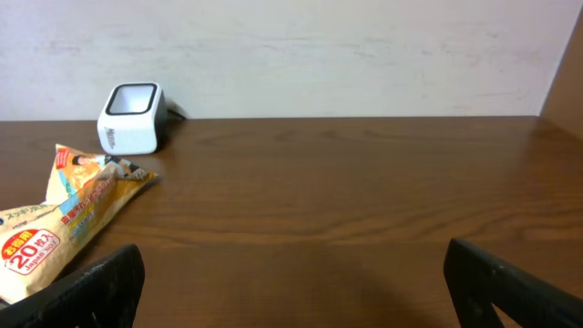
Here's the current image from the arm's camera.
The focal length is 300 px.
does the orange-and-white snack bag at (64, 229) fall within 20 cm of gripper tips

no

